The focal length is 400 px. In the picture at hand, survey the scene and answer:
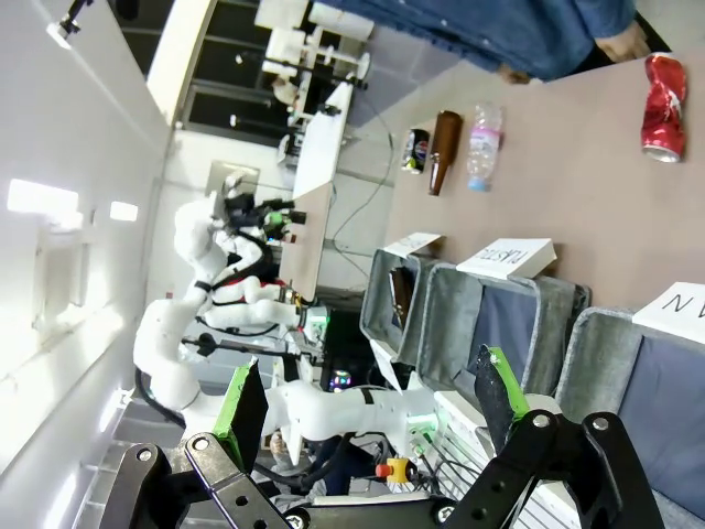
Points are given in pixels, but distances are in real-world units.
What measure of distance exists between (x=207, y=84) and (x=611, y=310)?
5.95 m

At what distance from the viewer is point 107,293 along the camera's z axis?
3.46 metres

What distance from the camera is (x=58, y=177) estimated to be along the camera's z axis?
2177 mm

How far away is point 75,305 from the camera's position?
2648 millimetres

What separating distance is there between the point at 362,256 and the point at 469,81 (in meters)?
1.45

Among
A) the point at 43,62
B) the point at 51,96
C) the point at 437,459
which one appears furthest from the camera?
the point at 51,96

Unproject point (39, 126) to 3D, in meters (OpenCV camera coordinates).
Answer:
(-1.883, -0.873, 1.759)

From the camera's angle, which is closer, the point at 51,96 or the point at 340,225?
the point at 51,96

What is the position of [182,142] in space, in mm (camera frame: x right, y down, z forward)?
(-2372, -1792, 5042)

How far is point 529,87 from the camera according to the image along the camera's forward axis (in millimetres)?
628

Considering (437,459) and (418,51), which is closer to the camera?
(437,459)

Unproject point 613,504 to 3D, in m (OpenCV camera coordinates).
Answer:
(0.057, 0.051, 0.064)

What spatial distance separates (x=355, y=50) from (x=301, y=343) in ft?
12.17

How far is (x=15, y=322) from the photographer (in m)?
1.76

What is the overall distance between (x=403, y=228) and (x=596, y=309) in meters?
0.75

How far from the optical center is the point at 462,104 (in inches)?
97.18

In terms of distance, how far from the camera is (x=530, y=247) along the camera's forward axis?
53.2 cm

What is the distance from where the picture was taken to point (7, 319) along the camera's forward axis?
1.65m

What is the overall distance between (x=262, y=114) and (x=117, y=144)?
8.185 ft

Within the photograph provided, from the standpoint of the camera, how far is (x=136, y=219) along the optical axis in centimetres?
424.1

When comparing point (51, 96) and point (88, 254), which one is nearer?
point (51, 96)

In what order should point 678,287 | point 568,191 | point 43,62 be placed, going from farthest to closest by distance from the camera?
point 43,62
point 568,191
point 678,287

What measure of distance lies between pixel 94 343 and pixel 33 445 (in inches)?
52.72
